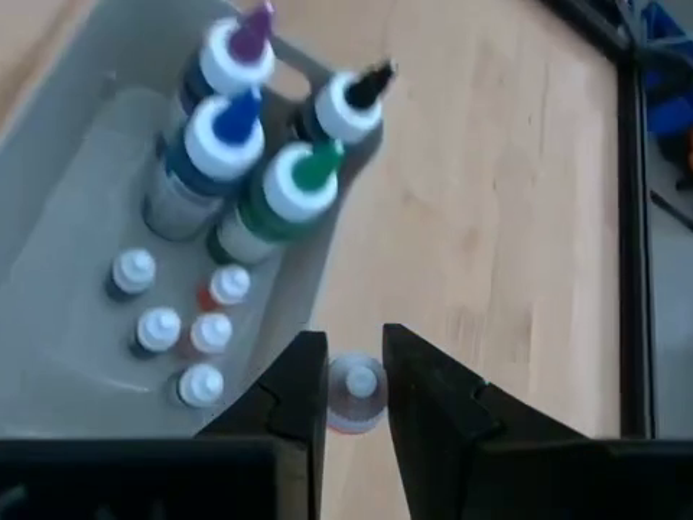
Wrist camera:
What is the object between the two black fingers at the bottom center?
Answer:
It is a small bottle with a white cap.
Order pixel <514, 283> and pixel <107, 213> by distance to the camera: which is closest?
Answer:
pixel <107, 213>
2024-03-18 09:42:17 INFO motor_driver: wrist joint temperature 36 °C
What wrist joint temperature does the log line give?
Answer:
36 °C
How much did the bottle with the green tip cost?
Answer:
The photo can't tell me its price.
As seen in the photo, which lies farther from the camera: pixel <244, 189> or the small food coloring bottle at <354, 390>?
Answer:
pixel <244, 189>
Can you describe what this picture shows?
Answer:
A black gripper holds a small white-capped bottle over a light wooden surface, beside a grey bin containing several small bottles and larger bottles with colored tips.
